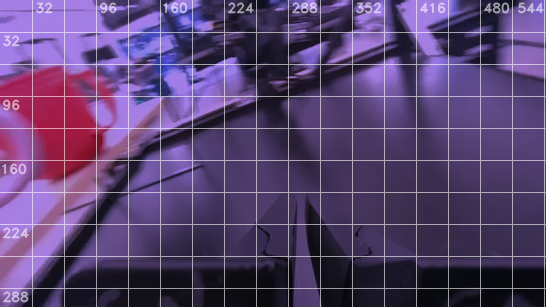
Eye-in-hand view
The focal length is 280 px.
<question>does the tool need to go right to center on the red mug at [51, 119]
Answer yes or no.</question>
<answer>No.</answer>
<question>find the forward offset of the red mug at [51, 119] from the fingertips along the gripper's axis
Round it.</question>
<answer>Approx. 14 centimeters.</answer>
